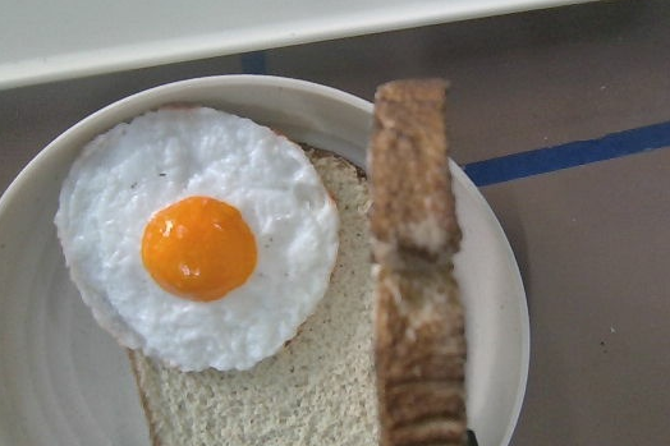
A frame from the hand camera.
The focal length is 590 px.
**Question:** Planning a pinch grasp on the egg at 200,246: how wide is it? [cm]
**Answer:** 9.2 centimeters

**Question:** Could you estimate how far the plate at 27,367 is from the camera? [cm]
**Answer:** 20.9 centimeters

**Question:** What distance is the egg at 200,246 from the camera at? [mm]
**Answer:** 188 millimeters

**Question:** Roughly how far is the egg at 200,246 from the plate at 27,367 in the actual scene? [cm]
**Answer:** 8.3 centimeters

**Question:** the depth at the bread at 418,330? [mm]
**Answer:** 95 millimeters

